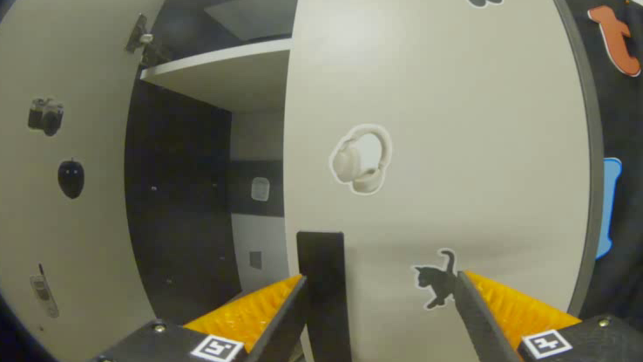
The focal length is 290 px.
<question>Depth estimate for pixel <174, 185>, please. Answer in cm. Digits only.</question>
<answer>38.7</answer>
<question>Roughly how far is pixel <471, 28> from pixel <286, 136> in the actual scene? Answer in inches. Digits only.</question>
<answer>6.9</answer>
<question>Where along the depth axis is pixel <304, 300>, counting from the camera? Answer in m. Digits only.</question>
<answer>0.144</answer>
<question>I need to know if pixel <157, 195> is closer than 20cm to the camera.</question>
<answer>no</answer>
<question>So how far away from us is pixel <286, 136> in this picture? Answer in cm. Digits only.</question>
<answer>19.7</answer>
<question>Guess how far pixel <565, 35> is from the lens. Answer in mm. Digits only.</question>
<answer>141</answer>
